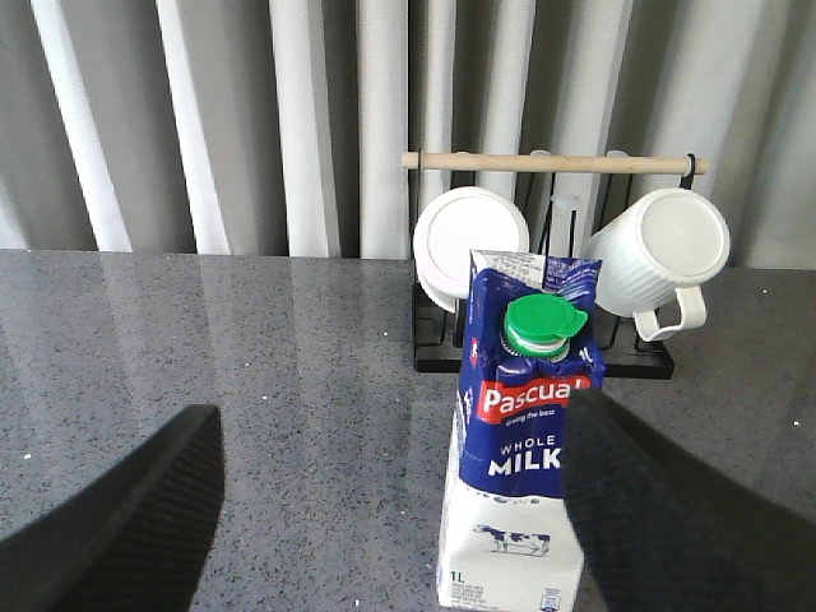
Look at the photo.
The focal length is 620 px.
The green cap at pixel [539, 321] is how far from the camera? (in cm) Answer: approximately 27.5 cm
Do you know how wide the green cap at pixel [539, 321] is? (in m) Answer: approximately 0.030 m
